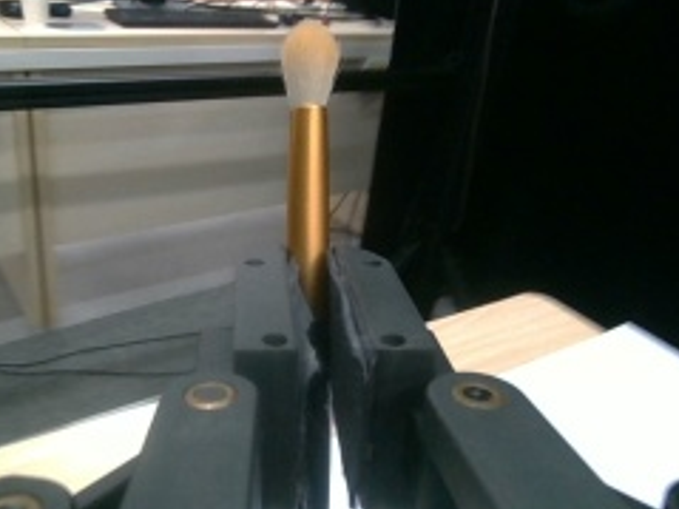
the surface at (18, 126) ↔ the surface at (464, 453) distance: 1.4 meters
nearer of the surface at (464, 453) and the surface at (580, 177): the surface at (464, 453)
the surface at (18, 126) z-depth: 1.2 meters
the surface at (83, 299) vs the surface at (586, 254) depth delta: 0.3 meters
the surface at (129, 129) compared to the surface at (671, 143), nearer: the surface at (671, 143)
